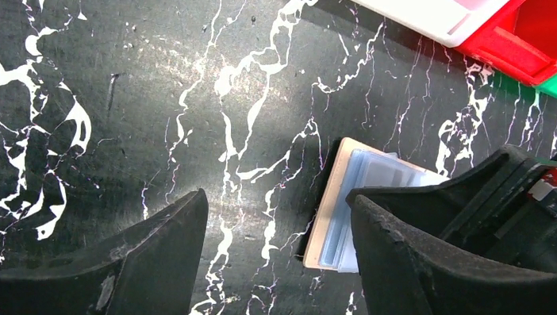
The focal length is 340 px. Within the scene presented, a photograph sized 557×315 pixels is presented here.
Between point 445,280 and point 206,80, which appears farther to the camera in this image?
point 206,80

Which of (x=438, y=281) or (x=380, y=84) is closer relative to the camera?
(x=438, y=281)

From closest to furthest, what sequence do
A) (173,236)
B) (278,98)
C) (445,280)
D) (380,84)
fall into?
1. (445,280)
2. (173,236)
3. (278,98)
4. (380,84)

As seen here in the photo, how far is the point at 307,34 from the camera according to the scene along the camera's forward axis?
0.800 feet

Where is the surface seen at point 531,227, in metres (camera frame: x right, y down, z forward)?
(0.126, 0.035, 0.167)

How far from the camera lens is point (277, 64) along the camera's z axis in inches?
9.34

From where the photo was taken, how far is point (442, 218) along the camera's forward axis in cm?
19.5

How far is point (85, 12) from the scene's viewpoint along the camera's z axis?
0.184m

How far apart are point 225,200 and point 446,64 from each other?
233 millimetres

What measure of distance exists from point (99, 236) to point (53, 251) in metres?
0.024

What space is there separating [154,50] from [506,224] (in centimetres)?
21.6

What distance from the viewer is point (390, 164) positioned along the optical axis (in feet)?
0.930

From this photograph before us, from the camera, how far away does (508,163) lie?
16.3 centimetres

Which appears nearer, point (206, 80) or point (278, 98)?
point (206, 80)

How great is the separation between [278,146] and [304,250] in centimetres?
8.6

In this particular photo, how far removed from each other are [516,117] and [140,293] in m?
0.416

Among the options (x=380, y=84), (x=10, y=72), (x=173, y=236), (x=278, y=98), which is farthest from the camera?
(x=380, y=84)

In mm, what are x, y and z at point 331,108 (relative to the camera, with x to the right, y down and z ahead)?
(40, -37, 261)

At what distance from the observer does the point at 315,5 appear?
244 mm

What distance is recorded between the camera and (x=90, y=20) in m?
0.186

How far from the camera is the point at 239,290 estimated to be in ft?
0.814

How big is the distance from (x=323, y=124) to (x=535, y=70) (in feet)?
0.711

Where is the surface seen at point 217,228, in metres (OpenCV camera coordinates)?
(-0.042, 0.048, 0.234)
